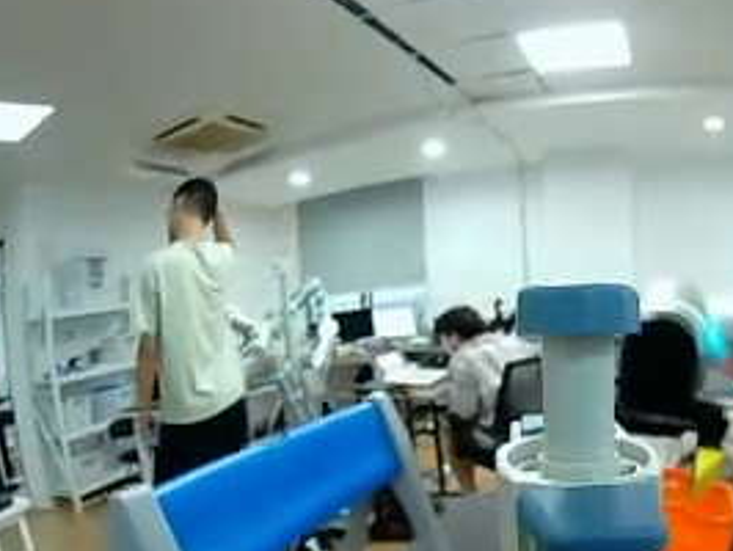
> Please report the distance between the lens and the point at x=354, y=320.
From the viewpoint of this photo, the point at x=354, y=320 is 6.23 meters away.
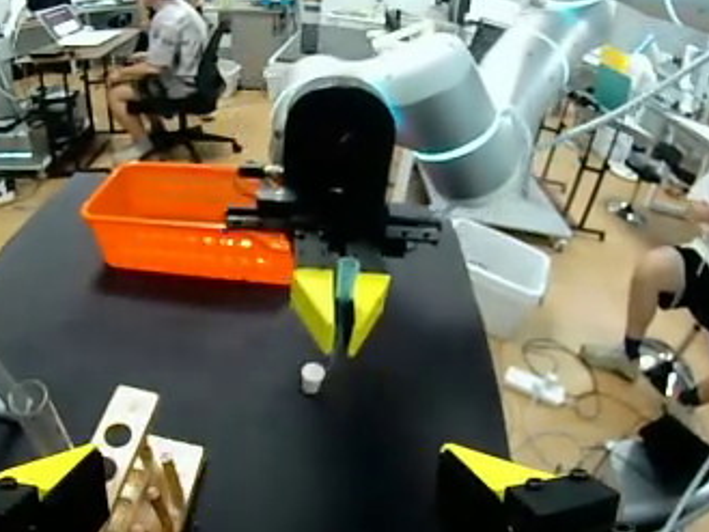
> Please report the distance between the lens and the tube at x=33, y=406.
From the viewpoint of this photo, the tube at x=33, y=406 is 0.17 meters away.
